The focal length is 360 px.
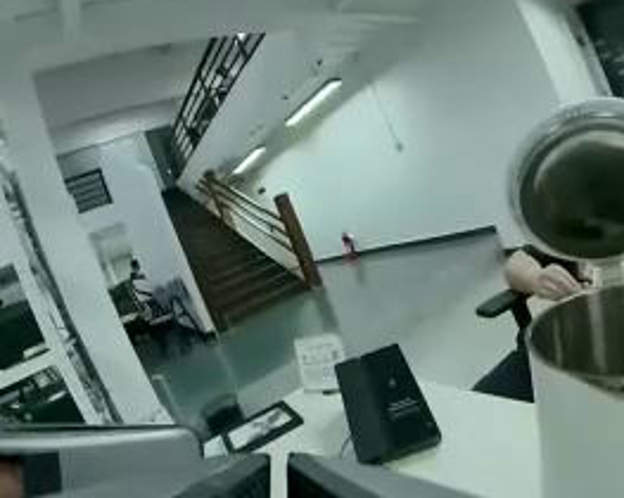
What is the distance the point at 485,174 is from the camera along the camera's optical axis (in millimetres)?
3623

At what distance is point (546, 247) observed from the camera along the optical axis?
259mm

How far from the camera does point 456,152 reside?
3813mm

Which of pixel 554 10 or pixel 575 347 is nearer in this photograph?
pixel 575 347

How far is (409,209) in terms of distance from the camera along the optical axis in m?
4.639

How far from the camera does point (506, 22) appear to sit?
2.860 meters

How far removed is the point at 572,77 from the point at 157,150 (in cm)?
547.2

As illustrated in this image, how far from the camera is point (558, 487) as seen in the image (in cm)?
19.1

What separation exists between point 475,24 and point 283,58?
1.970 meters

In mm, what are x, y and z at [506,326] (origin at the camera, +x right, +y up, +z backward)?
(1297, -490, -2206)

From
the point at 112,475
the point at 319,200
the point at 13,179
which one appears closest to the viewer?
the point at 112,475

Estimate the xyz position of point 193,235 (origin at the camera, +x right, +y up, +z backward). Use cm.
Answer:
(-146.2, 17.5, -427.4)

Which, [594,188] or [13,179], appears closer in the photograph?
[594,188]

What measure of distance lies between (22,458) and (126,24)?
2556 millimetres

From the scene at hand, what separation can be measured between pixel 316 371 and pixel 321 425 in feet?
0.491

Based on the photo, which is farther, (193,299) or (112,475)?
(193,299)

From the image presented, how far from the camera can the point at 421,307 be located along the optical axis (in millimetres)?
2894

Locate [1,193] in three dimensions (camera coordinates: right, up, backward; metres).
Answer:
(-1.185, 0.242, -1.093)

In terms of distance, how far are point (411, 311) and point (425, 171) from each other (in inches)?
81.08

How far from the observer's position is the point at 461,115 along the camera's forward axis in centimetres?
359.8

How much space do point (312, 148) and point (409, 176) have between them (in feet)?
5.724

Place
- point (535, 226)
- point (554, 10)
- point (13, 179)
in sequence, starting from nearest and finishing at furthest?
1. point (535, 226)
2. point (13, 179)
3. point (554, 10)

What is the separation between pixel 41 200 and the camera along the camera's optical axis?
5.068 ft
